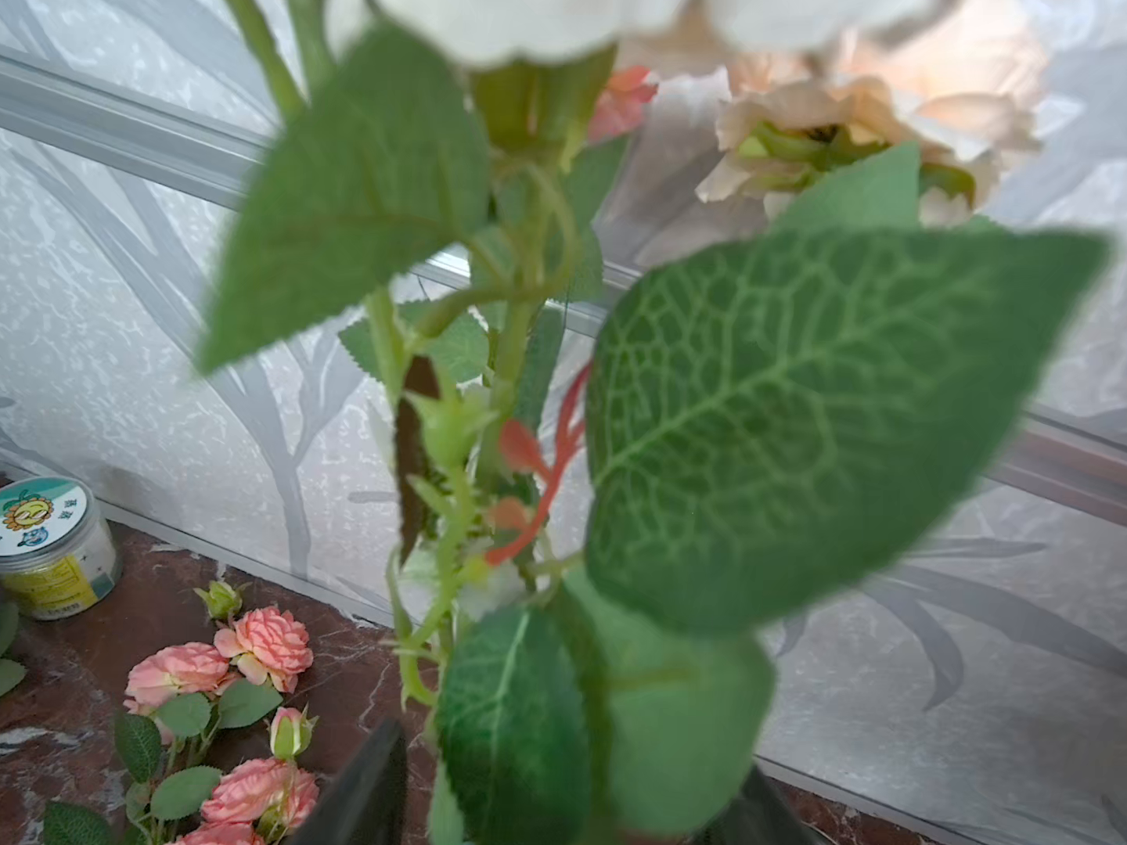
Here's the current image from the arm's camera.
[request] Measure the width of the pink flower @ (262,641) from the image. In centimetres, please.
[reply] 6.5
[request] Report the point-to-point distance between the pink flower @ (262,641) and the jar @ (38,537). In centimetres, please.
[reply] 19.4
